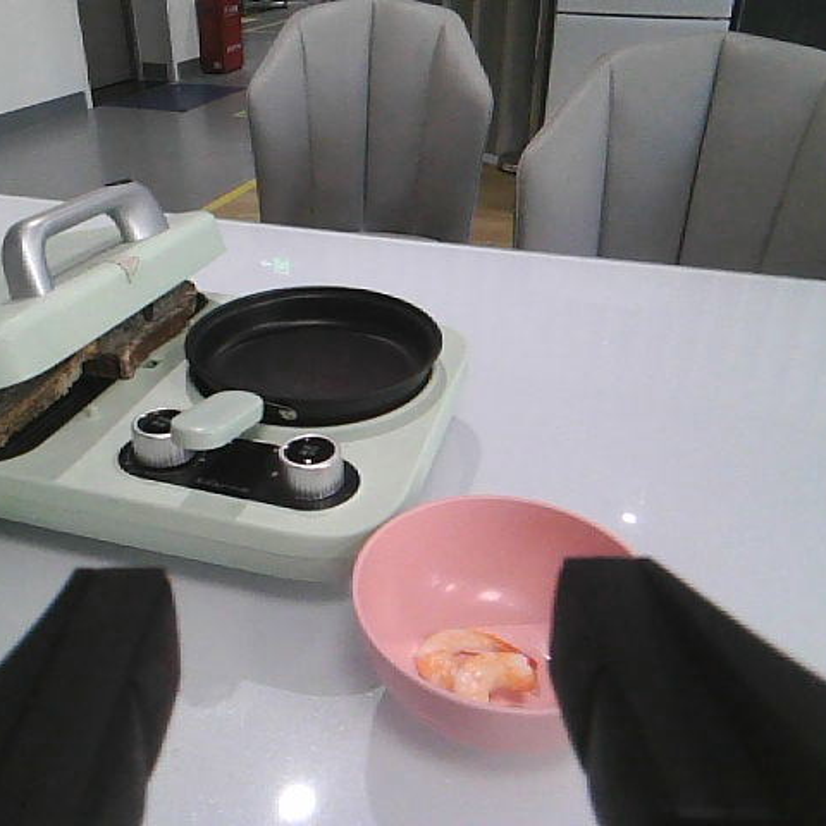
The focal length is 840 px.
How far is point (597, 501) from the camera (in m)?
0.513
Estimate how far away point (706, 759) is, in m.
0.075
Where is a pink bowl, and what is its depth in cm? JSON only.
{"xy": [465, 560], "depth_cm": 41.4}
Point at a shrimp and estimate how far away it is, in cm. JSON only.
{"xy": [474, 663], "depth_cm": 36.8}
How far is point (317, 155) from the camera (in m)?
1.734
